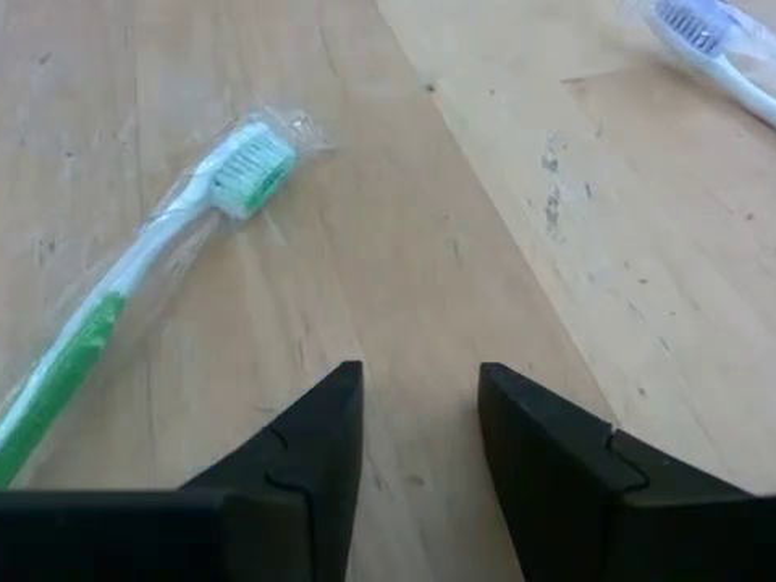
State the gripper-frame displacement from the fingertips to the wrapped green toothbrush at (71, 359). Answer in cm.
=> 7.5cm to the left, 0.3cm up, 0.5cm forward.
